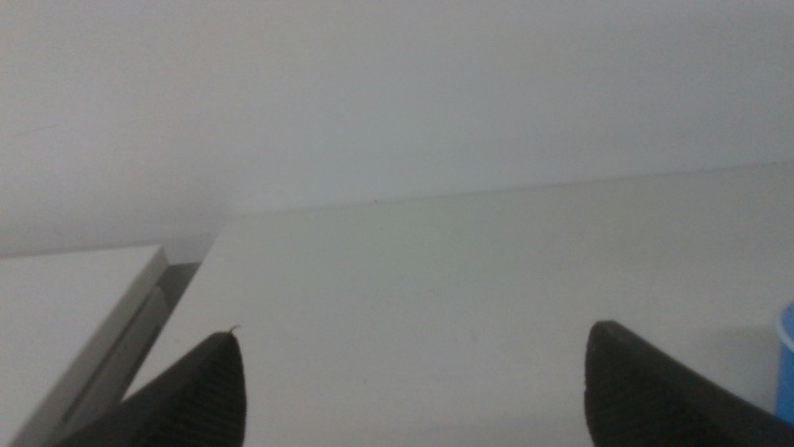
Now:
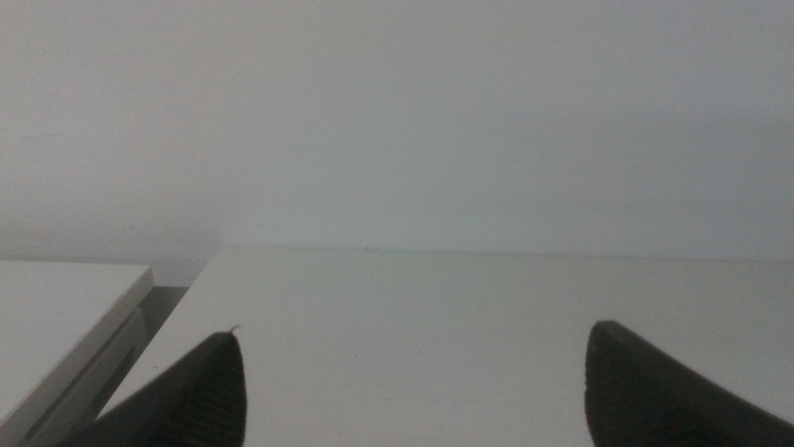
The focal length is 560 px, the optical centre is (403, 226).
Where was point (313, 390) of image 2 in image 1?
[334, 345]
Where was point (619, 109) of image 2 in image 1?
[617, 23]
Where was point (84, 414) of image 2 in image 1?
[117, 394]
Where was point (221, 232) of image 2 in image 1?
[227, 203]
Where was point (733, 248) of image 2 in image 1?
[749, 154]
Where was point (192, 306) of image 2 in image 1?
[207, 278]
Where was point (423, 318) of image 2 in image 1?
[437, 263]
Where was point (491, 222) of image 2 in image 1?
[497, 159]
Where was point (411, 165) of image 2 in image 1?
[407, 111]
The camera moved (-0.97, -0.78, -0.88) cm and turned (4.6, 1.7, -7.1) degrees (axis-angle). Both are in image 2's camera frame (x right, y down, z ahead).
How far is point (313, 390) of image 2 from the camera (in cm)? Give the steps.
Same point in image 1: (334, 345)
Lens distortion: small
Corrected for the turn = (334, 345) rotated by (-4.6, -1.7, 7.1) degrees = (298, 383)
Shift in x = 298 - 313 = -15 px
Pixels from centre = 298 - 403 = -105 px
Depth = (focal length * move right - pixels from centre * move ahead) / shift = (560 * (-0.97) - (-105) * (-0.88)) / (-15) = (-543.2 - 92.4) / (-15) = -635.6 / (-15) = 42.4 cm
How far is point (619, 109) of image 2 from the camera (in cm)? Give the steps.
Same point in image 1: (617, 23)
Lens distortion: small
Corrected for the turn = (617, 23) rotated by (-4.6, -1.7, 7.1) degrees = (613, 100)
Shift in y = 100 - 109 = -9 px, too small to triangulate
Estimated depth ≈ 59.1 cm
